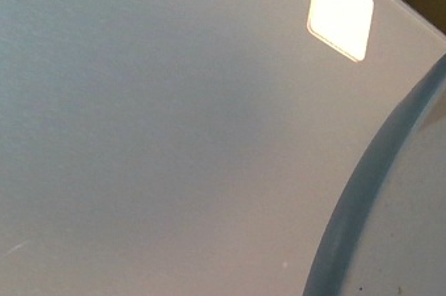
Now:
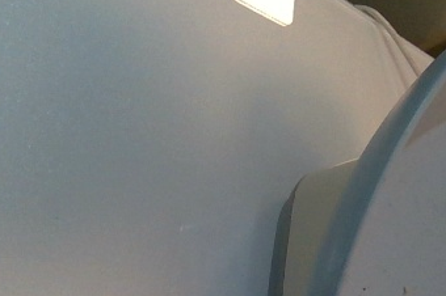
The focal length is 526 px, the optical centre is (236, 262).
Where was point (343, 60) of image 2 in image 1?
out of view
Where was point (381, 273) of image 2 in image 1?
moved
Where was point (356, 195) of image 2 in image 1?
on the gripper
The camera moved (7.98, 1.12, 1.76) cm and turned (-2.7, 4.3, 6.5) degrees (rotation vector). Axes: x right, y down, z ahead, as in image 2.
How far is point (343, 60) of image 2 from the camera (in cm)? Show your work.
Same point in image 1: out of view, so can't triangulate
Depth ≈ 58.0 cm
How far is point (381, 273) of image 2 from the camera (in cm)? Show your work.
Same point in image 1: it moved, so can't triangulate
Depth ≈ 11.5 cm
